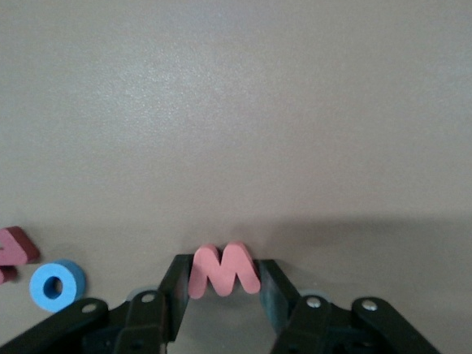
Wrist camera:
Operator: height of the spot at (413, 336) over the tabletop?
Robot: 5.6 centimetres
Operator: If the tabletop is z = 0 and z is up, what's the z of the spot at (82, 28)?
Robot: 0.0 centimetres
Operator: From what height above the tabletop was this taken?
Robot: 15.6 centimetres
